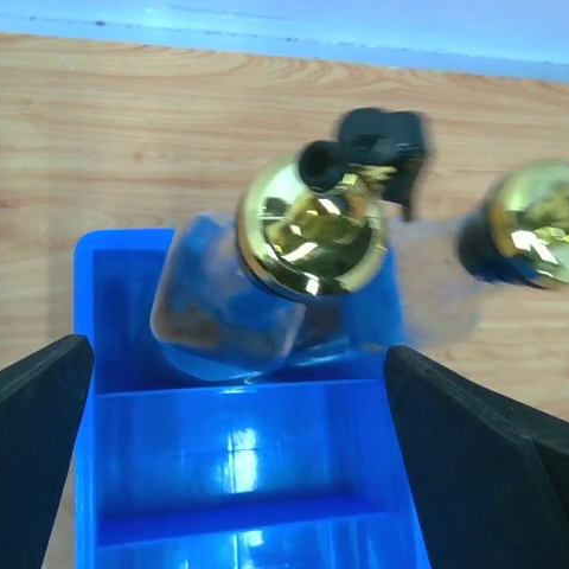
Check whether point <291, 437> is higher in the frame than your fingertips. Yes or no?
no
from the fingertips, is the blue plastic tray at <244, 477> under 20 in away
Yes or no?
yes
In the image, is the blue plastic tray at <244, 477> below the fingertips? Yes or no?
yes
